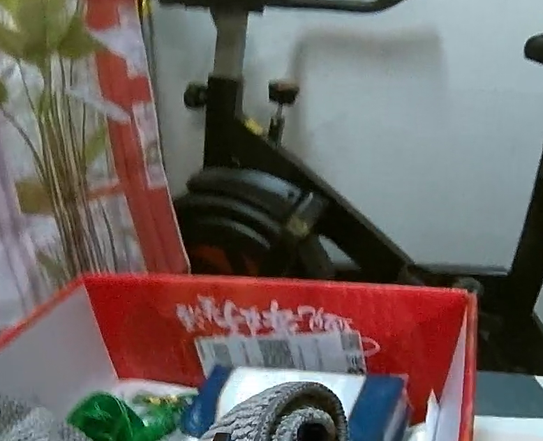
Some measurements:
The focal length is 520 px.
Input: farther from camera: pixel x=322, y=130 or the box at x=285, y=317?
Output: Pixel x=322, y=130 is further away.
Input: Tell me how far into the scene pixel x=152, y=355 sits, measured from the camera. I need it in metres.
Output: About 0.403 metres.
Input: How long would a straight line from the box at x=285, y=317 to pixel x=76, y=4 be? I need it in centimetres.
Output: Estimated: 60.4 centimetres.
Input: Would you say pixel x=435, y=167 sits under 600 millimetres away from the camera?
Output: No
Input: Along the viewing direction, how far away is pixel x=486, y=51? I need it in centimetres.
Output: Its depth is about 94.6 centimetres.
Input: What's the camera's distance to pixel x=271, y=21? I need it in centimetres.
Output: Its depth is about 113.6 centimetres.
